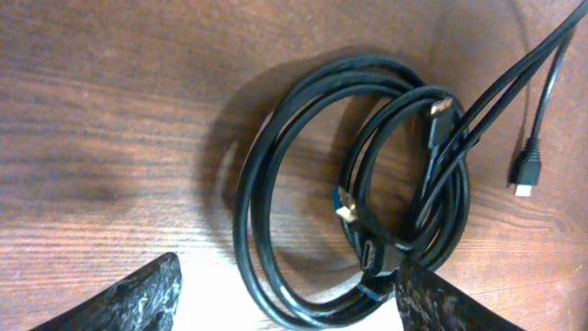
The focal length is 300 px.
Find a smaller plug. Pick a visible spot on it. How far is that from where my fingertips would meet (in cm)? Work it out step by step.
Where the fingertips would meet: pixel (291, 271), depth ≈ 9.5 cm
Smaller plug: pixel (525, 173), depth ≈ 26.5 cm
Ahead = object depth - fingertip depth = 26.5 - 9.5 = 17.0 cm
Right of the fingertips ≈ 20.9 cm
Down from the fingertips ≈ -2.7 cm
Straight-line distance = √(ahead² + right² + down²) = √(17.0² + 20.9² + (-2.7)²) = 27.1 cm
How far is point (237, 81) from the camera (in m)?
0.12
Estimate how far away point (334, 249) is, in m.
0.17
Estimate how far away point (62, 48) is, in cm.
9.0
